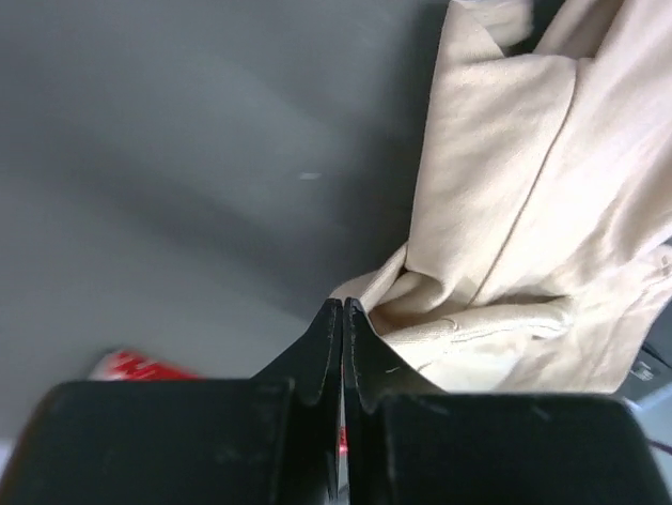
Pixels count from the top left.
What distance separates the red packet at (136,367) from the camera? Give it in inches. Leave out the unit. 10.4
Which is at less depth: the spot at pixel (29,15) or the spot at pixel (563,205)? spot at pixel (29,15)
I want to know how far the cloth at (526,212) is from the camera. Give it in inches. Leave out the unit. 7.4
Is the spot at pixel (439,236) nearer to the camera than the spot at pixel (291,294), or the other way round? spot at pixel (439,236)
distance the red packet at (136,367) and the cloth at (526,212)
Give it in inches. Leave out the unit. 9.6
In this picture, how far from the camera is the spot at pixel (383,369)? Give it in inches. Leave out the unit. 3.3
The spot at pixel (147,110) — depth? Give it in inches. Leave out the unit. 6.8
